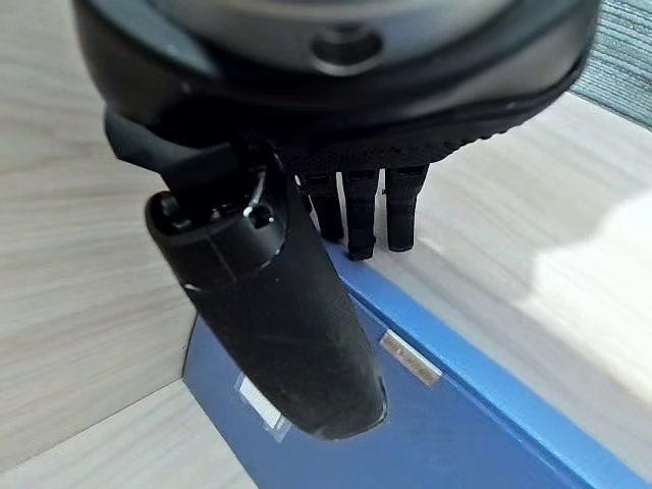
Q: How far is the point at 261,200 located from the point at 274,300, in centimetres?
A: 2.0cm.
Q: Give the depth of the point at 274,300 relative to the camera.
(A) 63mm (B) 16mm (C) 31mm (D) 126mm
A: (A) 63mm
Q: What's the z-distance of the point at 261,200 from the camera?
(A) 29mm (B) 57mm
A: (B) 57mm
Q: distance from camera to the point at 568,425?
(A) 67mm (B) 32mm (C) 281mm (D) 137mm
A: (D) 137mm
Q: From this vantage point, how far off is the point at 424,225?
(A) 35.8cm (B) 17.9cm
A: (B) 17.9cm
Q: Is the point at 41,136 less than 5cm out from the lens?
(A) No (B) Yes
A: (A) No
